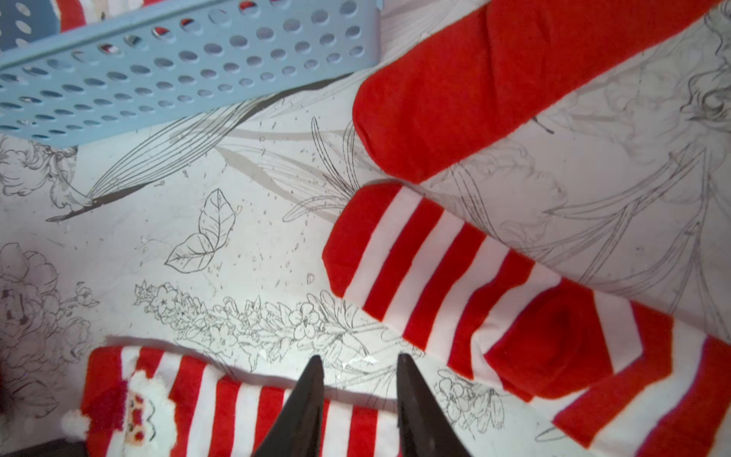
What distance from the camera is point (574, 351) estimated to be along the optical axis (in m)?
0.132

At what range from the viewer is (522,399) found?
144 millimetres

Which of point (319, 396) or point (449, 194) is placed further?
point (449, 194)

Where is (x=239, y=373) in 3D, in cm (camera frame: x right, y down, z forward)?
(-8.3, 9.6, 17.8)

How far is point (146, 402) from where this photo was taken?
0.179m

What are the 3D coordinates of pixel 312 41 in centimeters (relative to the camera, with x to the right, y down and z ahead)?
(-2.6, -9.6, 14.4)

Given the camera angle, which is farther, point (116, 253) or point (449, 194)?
point (116, 253)

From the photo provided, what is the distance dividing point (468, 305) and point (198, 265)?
0.186 meters

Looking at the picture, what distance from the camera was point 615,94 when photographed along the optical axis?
6.17 inches

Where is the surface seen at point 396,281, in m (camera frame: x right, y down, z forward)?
(0.023, 0.032, 0.157)

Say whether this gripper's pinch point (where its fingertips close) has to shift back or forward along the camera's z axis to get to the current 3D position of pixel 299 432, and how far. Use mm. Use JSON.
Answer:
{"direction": "back", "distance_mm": 32}

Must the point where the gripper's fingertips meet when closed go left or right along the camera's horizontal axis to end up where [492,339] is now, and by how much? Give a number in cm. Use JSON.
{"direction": "right", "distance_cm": 7.7}

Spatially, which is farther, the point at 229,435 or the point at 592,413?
the point at 229,435

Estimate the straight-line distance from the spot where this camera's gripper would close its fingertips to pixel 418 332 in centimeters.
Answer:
7.0

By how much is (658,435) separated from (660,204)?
4.44 inches

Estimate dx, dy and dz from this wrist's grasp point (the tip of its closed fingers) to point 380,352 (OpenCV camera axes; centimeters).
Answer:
(1.3, 2.6, 6.9)

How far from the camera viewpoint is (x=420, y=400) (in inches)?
2.81

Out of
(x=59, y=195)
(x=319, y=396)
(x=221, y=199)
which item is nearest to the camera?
(x=319, y=396)

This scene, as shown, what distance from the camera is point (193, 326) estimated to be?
0.186 m

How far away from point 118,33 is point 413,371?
186 millimetres

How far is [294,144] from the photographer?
18.5cm

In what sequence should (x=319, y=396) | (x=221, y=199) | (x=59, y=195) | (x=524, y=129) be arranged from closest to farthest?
(x=319, y=396)
(x=524, y=129)
(x=221, y=199)
(x=59, y=195)

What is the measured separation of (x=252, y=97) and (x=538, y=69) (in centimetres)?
19.0

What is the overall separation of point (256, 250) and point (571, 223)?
7.98 inches

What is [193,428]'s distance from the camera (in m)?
0.175

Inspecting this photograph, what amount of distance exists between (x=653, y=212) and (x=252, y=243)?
249 mm

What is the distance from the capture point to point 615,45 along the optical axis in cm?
15.2
